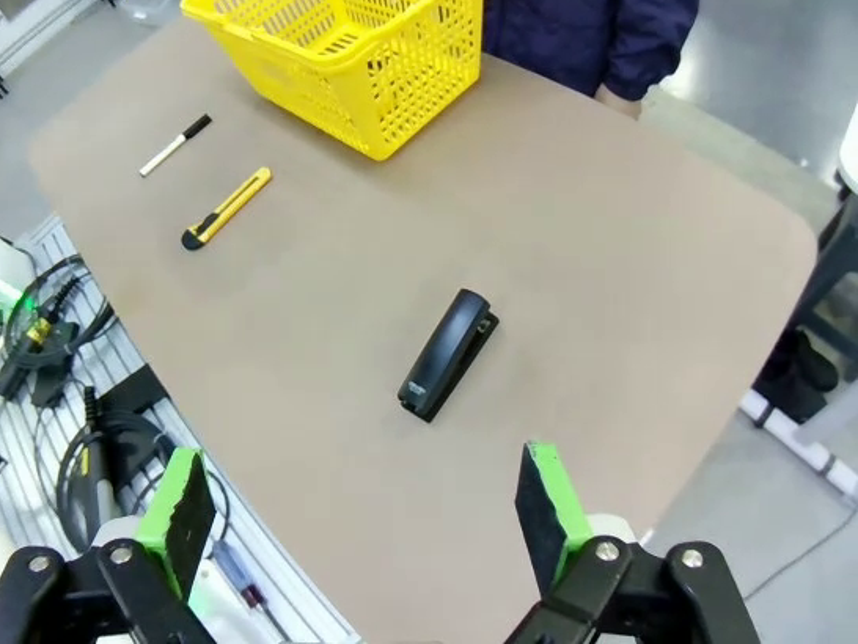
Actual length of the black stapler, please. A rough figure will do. About 117 mm.
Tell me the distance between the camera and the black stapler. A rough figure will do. About 481 mm.
